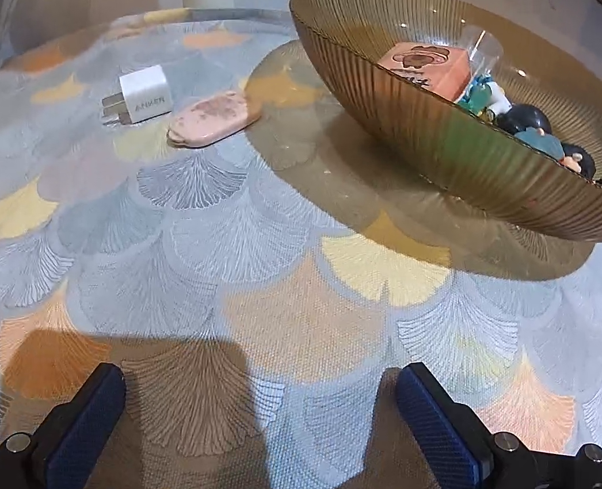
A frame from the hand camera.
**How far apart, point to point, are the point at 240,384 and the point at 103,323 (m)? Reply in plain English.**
A string stretched from the point at 240,384 to the point at 103,323 would measure 0.057 metres.

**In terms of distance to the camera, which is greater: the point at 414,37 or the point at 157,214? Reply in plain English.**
In this photo, of the point at 414,37 and the point at 157,214, the more distant one is the point at 414,37.

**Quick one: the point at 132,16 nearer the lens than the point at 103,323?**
Nope.

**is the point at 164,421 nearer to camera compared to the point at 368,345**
Yep.

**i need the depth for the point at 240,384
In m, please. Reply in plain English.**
The estimated depth of the point at 240,384 from the camera is 0.110 metres.

